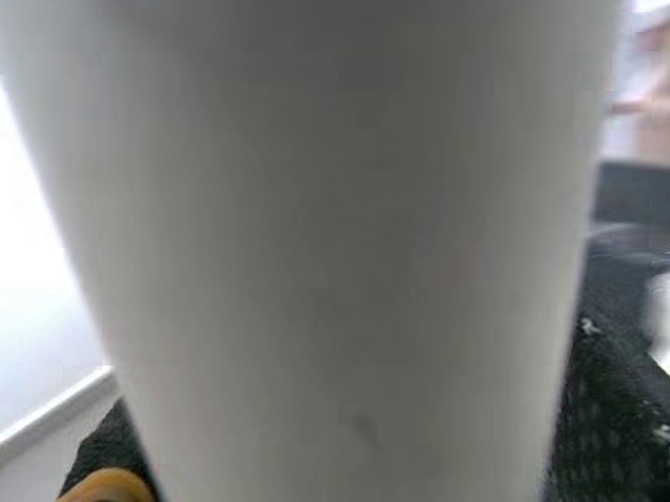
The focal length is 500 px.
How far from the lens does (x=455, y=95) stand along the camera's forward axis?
0.04m

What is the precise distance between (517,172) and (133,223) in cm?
3.6

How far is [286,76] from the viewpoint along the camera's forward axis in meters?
0.04

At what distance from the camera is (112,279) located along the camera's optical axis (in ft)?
0.17

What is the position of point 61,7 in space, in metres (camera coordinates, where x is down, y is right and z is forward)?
(-0.020, -0.022, 0.040)

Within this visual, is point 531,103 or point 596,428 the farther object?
point 596,428

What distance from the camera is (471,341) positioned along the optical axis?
5.1 cm

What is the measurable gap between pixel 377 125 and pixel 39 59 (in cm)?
3.0

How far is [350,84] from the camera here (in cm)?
3.9

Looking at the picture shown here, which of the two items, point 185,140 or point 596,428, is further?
point 596,428

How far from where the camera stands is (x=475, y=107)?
4.2cm

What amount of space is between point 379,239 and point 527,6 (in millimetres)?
22

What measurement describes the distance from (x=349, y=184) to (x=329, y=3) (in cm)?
1.4

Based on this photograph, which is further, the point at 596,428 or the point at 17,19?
the point at 596,428

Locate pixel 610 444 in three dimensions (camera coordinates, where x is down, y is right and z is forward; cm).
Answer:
(2.4, 3.5, 6.1)

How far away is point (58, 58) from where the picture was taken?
0.138 ft

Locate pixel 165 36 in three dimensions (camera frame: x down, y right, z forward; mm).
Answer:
(-17, -13, 39)

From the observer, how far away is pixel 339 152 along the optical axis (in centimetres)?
4.1

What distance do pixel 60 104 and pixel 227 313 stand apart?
2.4 centimetres

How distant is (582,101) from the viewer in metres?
0.04
